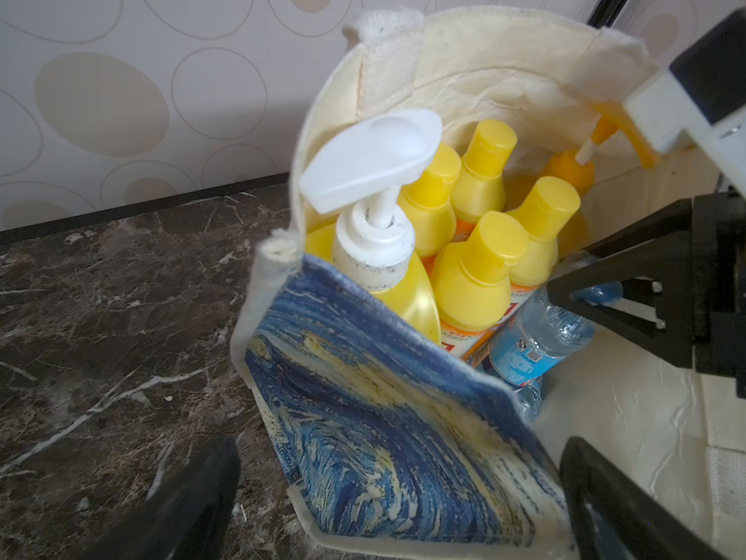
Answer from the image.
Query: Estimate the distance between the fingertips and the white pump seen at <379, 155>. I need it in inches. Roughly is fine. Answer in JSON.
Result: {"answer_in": 3}
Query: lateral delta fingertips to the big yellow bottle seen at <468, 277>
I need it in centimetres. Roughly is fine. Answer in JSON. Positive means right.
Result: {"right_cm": 4}
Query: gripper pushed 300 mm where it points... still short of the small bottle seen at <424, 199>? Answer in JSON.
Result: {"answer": false}
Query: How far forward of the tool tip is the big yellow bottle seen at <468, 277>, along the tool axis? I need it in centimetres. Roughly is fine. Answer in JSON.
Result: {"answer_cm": 9}
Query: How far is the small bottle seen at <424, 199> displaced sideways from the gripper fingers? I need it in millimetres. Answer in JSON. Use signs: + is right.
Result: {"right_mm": 14}
